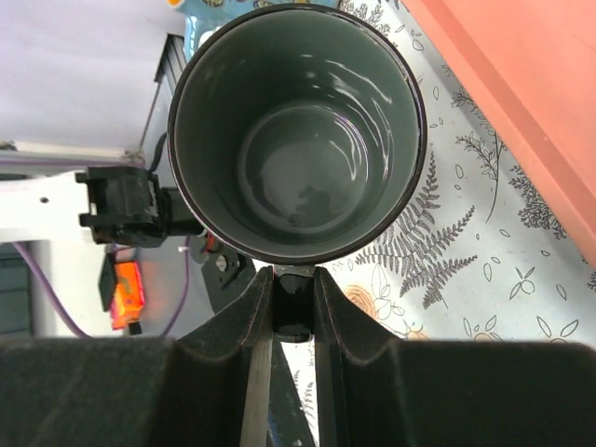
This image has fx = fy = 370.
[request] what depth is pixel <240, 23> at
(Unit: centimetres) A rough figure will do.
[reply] The depth is 12cm.
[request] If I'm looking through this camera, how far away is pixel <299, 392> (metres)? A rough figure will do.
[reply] About 0.34m from the camera.
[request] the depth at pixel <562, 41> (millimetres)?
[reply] Depth: 159mm.
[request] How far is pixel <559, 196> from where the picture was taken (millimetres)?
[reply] It's roughly 142mm from the lens.
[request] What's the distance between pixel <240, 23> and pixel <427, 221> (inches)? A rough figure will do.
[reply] Straight line: 6in.
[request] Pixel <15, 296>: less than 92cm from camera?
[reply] Nope
